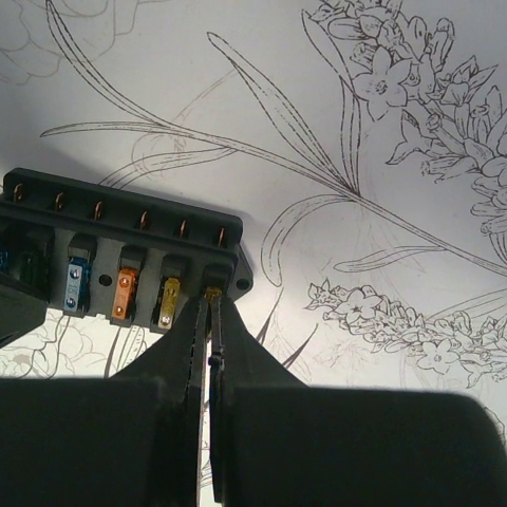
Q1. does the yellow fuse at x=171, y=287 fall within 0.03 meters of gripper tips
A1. yes

